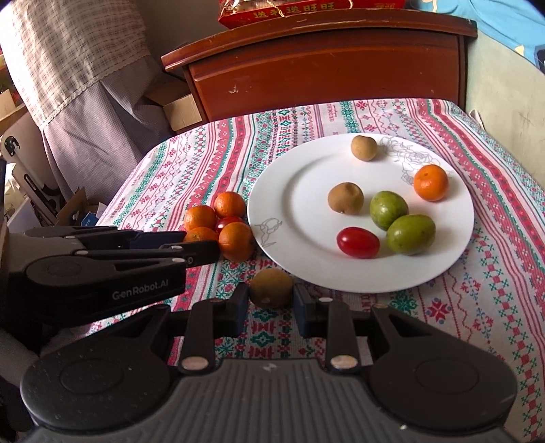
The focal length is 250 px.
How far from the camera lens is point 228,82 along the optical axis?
34.0 centimetres

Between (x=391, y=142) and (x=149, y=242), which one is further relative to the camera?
(x=391, y=142)

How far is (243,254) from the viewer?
0.636 feet

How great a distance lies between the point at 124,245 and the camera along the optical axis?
17.4cm

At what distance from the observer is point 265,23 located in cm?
25.6

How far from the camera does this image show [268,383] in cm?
5.0

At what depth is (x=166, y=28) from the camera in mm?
560

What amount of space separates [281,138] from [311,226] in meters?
0.170

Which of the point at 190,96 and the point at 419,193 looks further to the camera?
the point at 190,96

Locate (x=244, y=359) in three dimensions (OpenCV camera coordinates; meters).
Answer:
(-0.006, 0.033, 0.059)

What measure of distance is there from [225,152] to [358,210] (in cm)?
22.3

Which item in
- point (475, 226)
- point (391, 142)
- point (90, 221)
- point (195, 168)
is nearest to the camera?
point (475, 226)

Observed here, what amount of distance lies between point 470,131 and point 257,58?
320mm

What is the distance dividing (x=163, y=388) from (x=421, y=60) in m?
0.437

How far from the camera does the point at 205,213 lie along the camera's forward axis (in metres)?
0.225

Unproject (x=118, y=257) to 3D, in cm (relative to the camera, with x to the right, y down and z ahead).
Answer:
(-8.4, 1.5, 12.2)

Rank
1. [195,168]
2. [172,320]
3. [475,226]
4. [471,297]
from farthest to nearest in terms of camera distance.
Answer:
1. [195,168]
2. [475,226]
3. [471,297]
4. [172,320]

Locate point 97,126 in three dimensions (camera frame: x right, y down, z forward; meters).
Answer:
(-0.388, -0.234, 0.442)

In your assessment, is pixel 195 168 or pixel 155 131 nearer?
pixel 195 168

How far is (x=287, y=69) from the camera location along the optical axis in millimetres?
316

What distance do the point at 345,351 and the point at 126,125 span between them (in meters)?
0.600

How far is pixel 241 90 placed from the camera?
0.349 meters

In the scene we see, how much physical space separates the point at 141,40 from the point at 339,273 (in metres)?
0.702
